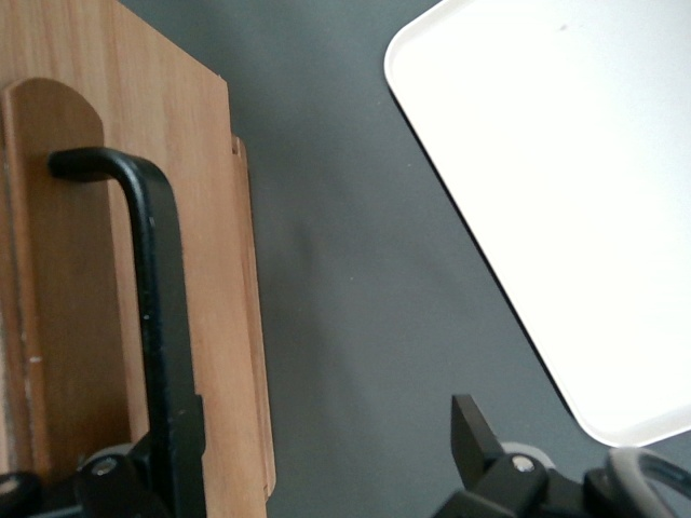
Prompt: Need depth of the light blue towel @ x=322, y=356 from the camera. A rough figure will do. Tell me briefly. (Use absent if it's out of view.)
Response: absent

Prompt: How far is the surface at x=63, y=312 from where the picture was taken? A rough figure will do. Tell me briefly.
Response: The camera sees the surface at x=63, y=312 at a depth of 5 inches.

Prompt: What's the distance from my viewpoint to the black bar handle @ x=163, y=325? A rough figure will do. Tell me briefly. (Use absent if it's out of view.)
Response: The distance between the lens and the black bar handle @ x=163, y=325 is 4 inches.

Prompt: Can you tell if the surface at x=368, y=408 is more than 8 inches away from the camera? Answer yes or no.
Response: yes

